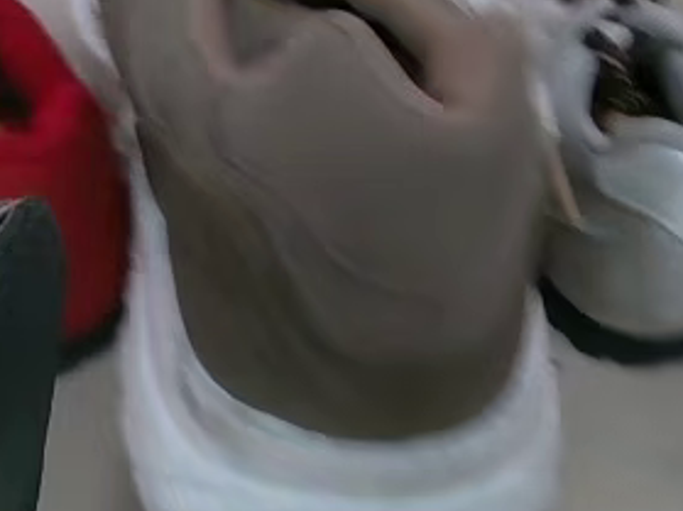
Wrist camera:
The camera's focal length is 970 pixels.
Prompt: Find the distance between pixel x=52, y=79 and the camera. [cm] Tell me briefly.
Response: Pixel x=52, y=79 sits 20.9 cm from the camera.

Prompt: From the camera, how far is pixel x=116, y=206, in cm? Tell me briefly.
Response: Pixel x=116, y=206 has a depth from the camera of 20.9 cm.

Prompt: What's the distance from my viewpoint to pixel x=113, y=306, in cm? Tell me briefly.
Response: The estimated depth of pixel x=113, y=306 from the camera is 21.3 cm.

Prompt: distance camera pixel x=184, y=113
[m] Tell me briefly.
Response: From where the picture was taken, pixel x=184, y=113 is about 0.140 m away.

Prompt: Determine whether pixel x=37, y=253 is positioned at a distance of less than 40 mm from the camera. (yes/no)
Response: No.

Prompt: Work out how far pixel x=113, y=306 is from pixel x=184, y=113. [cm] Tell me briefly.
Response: The estimated distance from pixel x=184, y=113 to pixel x=113, y=306 is 8.4 cm.

